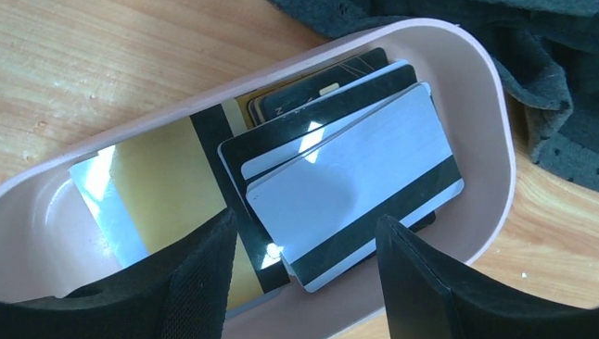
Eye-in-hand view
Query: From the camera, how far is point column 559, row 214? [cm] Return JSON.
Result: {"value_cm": 23.0}
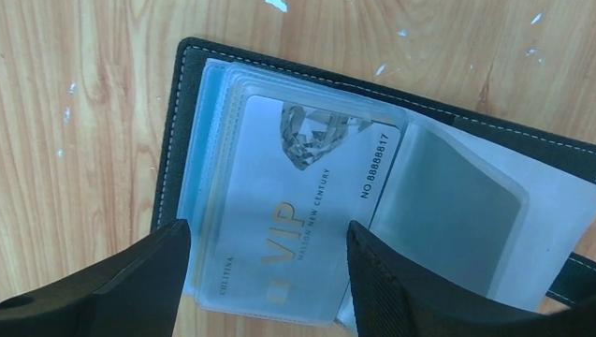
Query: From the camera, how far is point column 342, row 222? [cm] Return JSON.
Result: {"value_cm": 15.2}
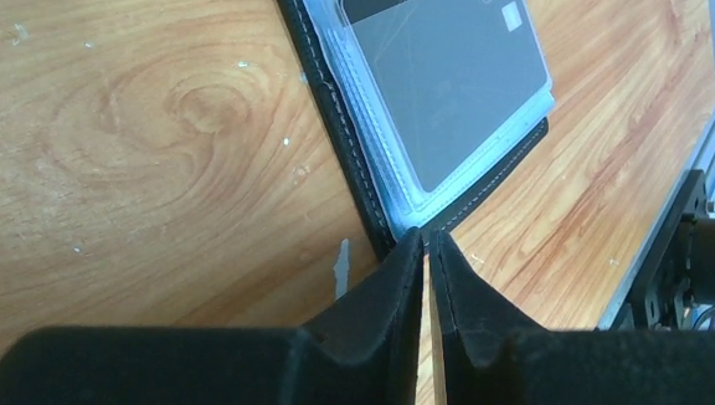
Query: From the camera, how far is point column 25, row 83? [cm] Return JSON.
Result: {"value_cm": 9.0}
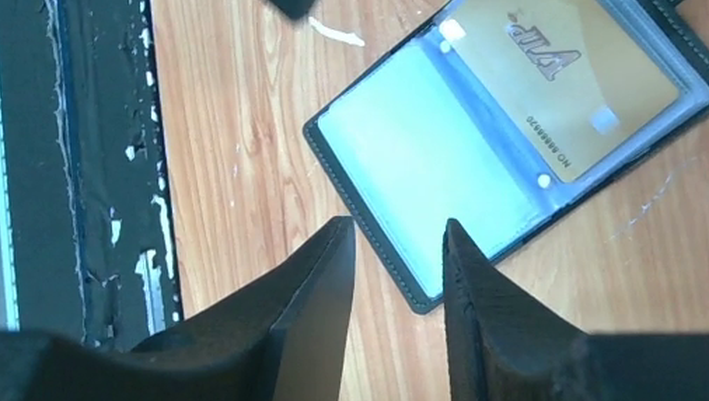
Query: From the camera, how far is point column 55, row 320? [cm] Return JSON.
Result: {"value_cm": 36.9}
